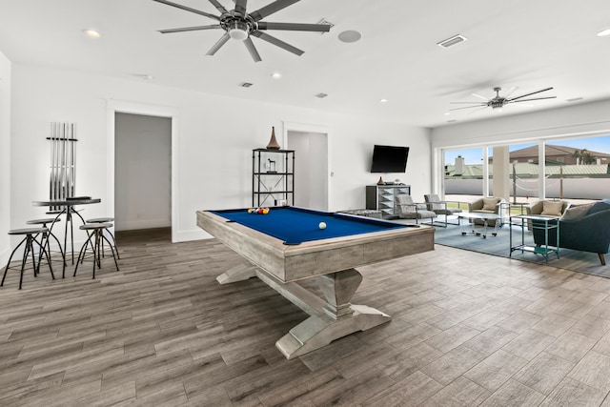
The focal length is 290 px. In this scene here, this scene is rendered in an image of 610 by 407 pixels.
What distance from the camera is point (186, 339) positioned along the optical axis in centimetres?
214

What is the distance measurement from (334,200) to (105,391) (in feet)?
21.4

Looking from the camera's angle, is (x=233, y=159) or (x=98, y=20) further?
(x=233, y=159)

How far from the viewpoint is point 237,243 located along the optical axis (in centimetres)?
223

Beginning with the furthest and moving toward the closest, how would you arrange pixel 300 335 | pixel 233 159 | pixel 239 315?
pixel 233 159, pixel 239 315, pixel 300 335

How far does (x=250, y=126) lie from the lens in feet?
20.7

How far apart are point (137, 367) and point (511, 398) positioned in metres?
2.17

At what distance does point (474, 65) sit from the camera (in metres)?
4.37

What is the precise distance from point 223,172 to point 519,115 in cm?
762

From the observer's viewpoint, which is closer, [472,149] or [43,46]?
[43,46]

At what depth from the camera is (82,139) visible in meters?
4.79

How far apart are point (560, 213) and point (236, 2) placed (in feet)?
21.8

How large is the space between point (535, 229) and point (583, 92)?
135 inches

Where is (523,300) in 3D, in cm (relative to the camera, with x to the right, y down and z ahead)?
(213, 94, 282)

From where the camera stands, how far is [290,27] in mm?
2547

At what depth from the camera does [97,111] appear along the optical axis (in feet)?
16.1

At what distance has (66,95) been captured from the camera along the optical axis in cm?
467

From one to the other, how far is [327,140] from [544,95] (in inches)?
184

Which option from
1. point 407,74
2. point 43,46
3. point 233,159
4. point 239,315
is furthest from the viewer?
point 233,159

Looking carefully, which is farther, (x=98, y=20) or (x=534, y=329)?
(x=98, y=20)

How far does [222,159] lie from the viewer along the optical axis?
6.01 meters

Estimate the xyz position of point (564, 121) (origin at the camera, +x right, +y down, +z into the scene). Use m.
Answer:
(6.15, -1.94, 6.86)

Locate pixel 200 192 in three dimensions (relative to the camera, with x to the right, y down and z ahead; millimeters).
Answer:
(-2090, -229, 5809)
